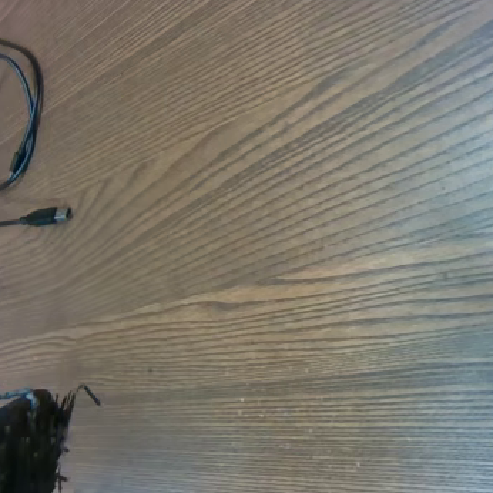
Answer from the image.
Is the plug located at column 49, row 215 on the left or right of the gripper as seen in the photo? left
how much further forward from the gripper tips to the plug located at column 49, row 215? 0.342 m
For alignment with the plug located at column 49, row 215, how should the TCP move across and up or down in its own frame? left: 0.243 m, then down: 0.085 m
